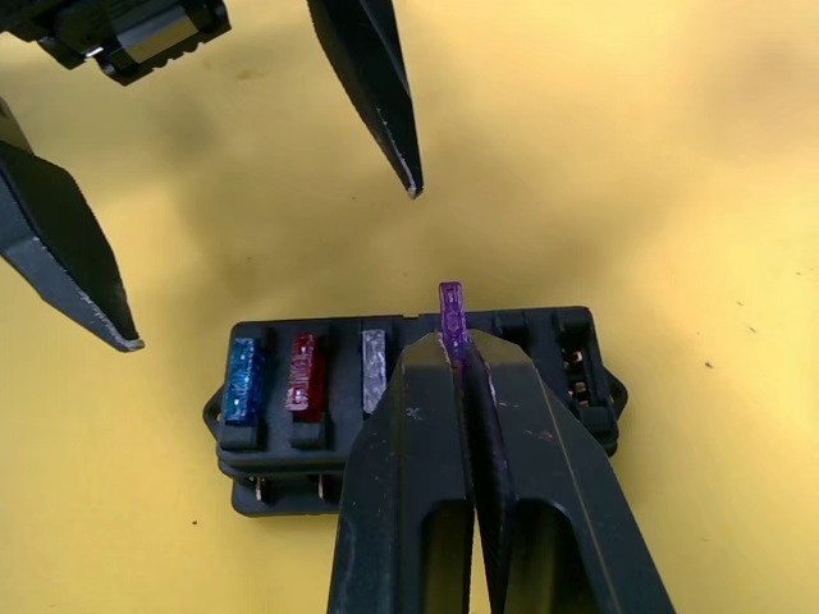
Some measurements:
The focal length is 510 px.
<question>If I'm facing the camera, should I look to my right or left of the blue fuse at pixel (x=243, y=395) to find the grey fuse at pixel (x=374, y=339)?
[A] right [B] left</question>
<answer>[B]</answer>
<question>Horizontally speaking, is the blue fuse at pixel (x=243, y=395) between the grey fuse at pixel (x=374, y=339) and the left edge of the image?
[A] no [B] yes</question>
<answer>[B]</answer>
<question>To keep a tool well away from the purple fuse at pixel (x=453, y=316), on which side of the red fuse at pixel (x=305, y=384) should it wait, left or right in the image?
[A] right [B] left</question>
<answer>[B]</answer>
